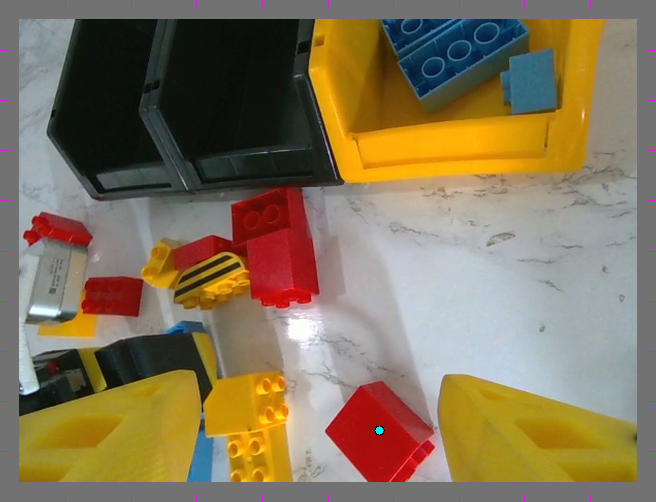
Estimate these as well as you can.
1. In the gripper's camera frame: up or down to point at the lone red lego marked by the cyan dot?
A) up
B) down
B) down
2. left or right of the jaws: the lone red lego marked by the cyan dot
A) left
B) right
B) right
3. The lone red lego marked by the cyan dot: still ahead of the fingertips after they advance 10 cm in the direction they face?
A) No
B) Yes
A) No
